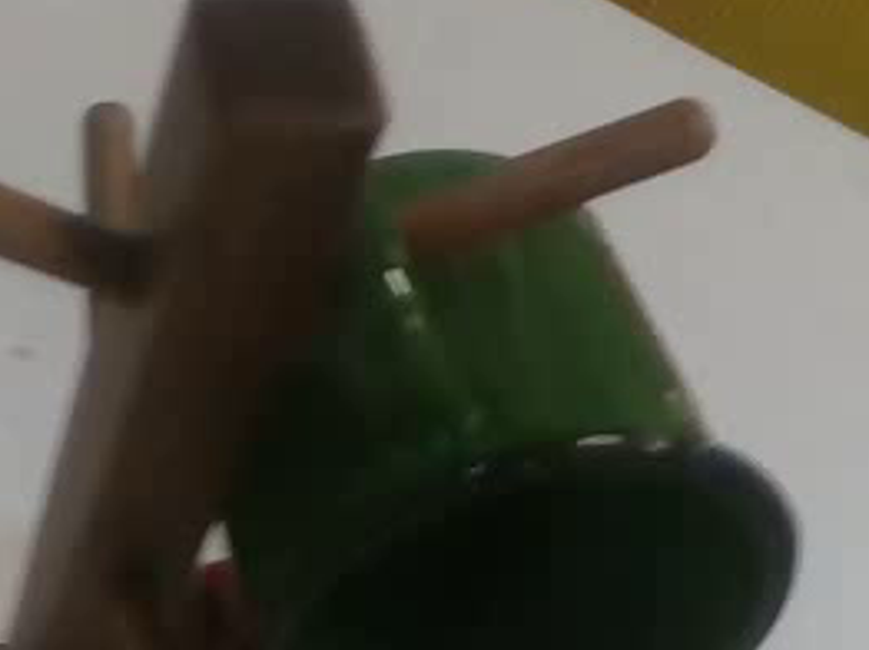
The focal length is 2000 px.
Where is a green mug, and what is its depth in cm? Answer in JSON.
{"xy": [502, 552], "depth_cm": 36.3}
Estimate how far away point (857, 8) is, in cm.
101.1
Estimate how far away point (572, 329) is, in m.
0.294
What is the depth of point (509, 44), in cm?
73.5
